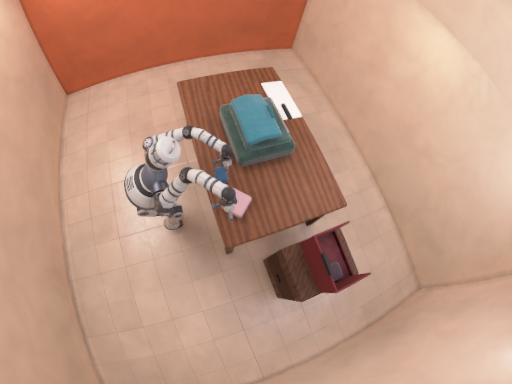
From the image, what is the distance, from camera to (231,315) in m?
2.04

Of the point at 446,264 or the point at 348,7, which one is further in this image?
the point at 348,7

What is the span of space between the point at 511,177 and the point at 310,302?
215.4cm

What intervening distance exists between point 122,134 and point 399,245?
3.60m

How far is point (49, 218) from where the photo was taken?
1.82 meters

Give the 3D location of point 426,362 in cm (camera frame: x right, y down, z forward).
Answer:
(109.3, 109.3, 101.3)

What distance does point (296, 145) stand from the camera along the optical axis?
1.96m

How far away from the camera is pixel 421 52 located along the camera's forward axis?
161.0cm

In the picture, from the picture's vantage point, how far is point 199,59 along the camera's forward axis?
10.498ft

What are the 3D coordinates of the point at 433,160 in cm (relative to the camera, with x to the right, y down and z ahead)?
(171.9, -30.5, 190.9)

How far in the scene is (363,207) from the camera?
8.746 ft

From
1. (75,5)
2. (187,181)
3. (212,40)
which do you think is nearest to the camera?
(187,181)

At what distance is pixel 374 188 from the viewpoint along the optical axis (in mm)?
2792

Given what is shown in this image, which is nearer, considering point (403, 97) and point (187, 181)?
point (187, 181)

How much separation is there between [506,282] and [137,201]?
292.9 centimetres

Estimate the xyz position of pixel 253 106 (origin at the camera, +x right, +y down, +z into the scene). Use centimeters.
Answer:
(-1.8, -62.9, 171.5)

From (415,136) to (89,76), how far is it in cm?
414.6

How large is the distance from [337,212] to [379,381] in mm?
1800

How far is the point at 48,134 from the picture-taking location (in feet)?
6.76

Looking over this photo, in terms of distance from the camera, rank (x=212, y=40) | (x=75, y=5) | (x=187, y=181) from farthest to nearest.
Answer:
(x=212, y=40), (x=75, y=5), (x=187, y=181)

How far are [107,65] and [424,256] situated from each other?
471.1cm

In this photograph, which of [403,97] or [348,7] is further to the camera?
[348,7]

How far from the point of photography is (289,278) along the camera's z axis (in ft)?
5.29
